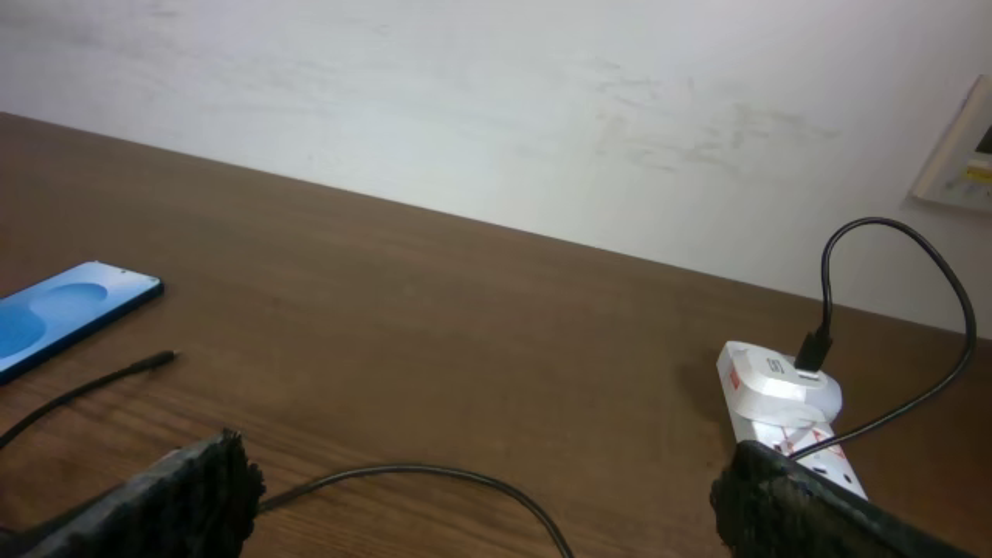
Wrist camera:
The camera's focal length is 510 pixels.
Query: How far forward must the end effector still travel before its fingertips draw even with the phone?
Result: 25.2 centimeters ahead.
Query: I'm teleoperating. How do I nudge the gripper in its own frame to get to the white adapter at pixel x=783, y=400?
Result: It's 19.3 centimeters to the right, 14.2 centimeters down and 19.8 centimeters forward.
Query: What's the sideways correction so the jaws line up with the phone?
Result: Maybe 30.6 centimeters to the left.
